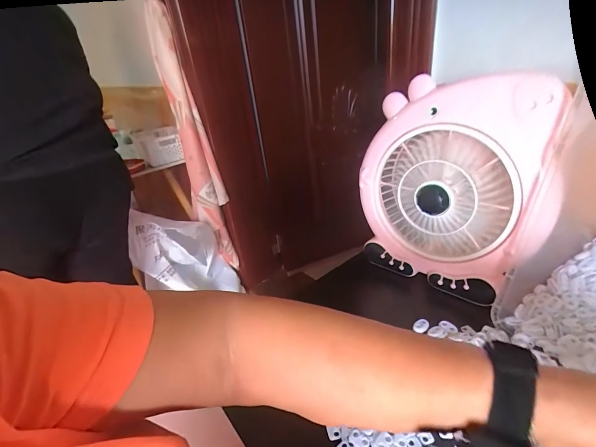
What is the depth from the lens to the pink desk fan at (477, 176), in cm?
44.0
